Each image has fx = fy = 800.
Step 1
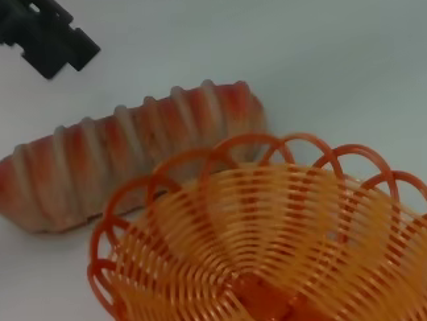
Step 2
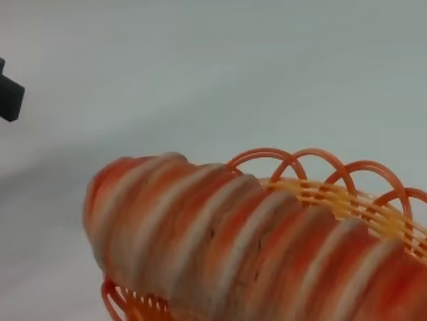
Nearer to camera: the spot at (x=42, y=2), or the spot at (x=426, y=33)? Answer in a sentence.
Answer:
The spot at (x=42, y=2) and the spot at (x=426, y=33) differ in depth, and the closer of them is the spot at (x=426, y=33).
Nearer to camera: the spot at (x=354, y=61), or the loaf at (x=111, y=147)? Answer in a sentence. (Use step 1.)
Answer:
Of the loaf at (x=111, y=147) and the spot at (x=354, y=61), the one nearer the lens is the loaf at (x=111, y=147).
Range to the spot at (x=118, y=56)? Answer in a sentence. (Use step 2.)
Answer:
The distance from the camera to the spot at (x=118, y=56) is 24.5 inches.
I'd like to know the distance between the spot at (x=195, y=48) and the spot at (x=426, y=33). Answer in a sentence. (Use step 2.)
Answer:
From the spot at (x=195, y=48) to the spot at (x=426, y=33) it is 6.8 inches.
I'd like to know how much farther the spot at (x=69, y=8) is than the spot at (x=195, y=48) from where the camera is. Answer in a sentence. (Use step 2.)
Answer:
The range offset of the spot at (x=69, y=8) beyond the spot at (x=195, y=48) is 5.4 inches.
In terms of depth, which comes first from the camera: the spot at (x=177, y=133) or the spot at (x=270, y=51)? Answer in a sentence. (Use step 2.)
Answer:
Looking at the spot at (x=177, y=133) and the spot at (x=270, y=51), the camera sits closer to the spot at (x=177, y=133).
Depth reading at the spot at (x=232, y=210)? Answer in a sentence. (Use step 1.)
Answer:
The spot at (x=232, y=210) appears at a camera distance of 14.7 inches.
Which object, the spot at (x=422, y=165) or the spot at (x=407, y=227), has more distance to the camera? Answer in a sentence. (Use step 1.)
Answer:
Of the two, the spot at (x=422, y=165) and the spot at (x=407, y=227), the farther is the spot at (x=422, y=165).
